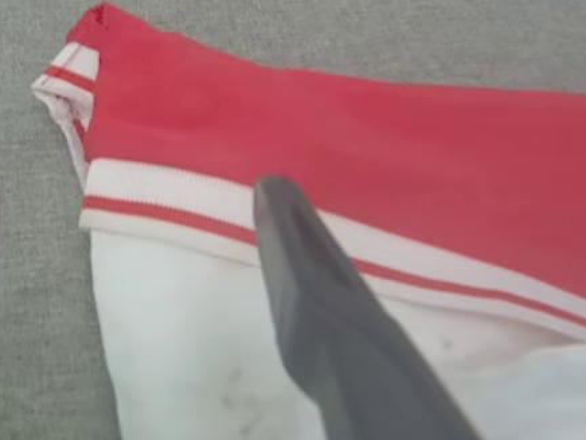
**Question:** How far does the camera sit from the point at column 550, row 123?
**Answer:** 22.6 centimetres

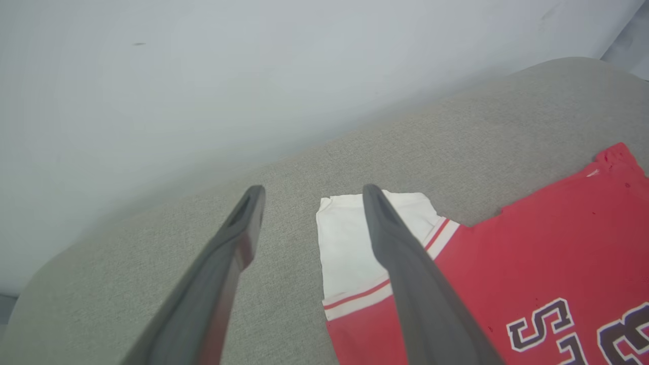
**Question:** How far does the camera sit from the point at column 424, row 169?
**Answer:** 33.9 centimetres

